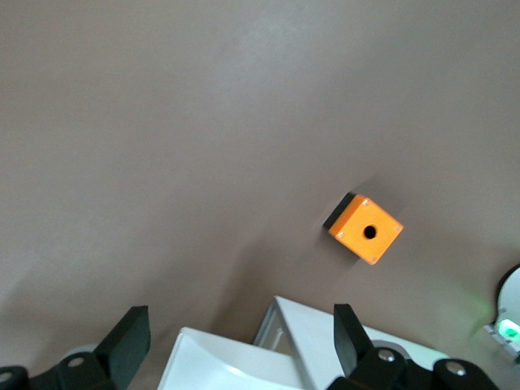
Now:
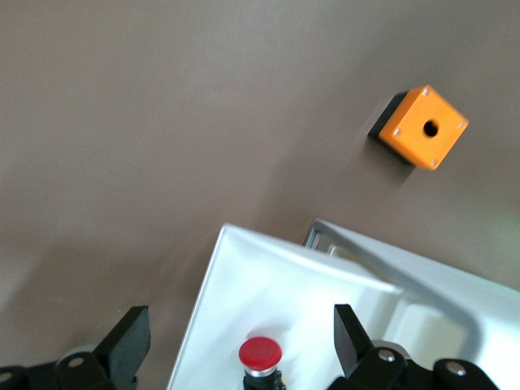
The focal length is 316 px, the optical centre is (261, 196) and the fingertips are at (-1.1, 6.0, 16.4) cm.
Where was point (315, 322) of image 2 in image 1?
out of view
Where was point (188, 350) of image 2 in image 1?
out of view
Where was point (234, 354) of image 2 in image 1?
out of view
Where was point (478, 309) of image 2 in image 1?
out of view
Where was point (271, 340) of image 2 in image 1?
out of view
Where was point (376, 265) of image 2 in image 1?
[300, 366]
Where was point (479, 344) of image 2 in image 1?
out of view
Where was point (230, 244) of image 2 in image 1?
[185, 348]
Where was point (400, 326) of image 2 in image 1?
out of view
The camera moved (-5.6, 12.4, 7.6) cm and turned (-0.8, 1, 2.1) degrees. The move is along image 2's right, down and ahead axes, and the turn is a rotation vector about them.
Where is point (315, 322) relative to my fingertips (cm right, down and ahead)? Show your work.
In image 1: out of view, so can't triangulate
Depth by eye ≈ 28.0 cm
Right of the camera = (x − centre x) × depth ÷ focal length = (315 − 261) × 28.0 ÷ 316 = 4.8 cm
Down from the camera = (y − centre y) × depth ÷ focal length = (322 − 196) × 28.0 ÷ 316 = 11.2 cm
Offset = (right, down, depth) − fingertips = (4.8, 11.2, 28.0) − (-1.1, 6.0, 16.4) = (5.9, 5.2, 11.6) cm
Between the fingers? no
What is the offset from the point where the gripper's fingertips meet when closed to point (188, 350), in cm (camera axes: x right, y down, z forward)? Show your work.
In image 1: out of view, so can't triangulate
Depth by eye ≈ 27.8 cm
Right of the camera ≈ -6.5 cm
Down from the camera ≈ 13.7 cm
Offset = (right, down, depth) − fingertips = (-6.5, 13.7, 27.8) − (-1.1, 6.0, 16.4) = (-5.4, 7.7, 11.4) cm
Between the fingers? no
